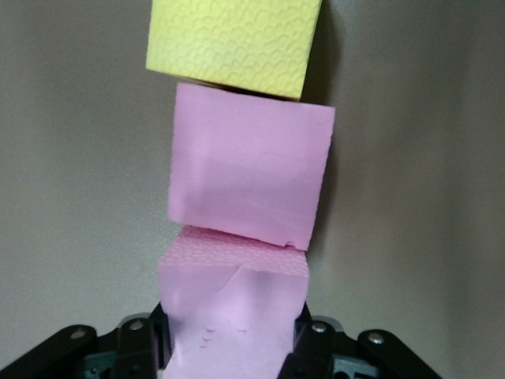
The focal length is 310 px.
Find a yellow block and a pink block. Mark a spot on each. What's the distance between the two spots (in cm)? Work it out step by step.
Yellow block: pixel (234, 44), depth ≈ 11.2 cm
Pink block: pixel (251, 174), depth ≈ 12.5 cm
Offset in the image plane ≈ 4.7 cm
Depth offset = 12.5 - 11.2 = 1.3 cm
Straight-line distance = √(offset in the image plane² + depth offset²) = √(4.7² + 1.3²) = 4.9 cm
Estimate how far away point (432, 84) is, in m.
0.169
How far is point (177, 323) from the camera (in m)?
0.127
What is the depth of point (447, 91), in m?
0.170
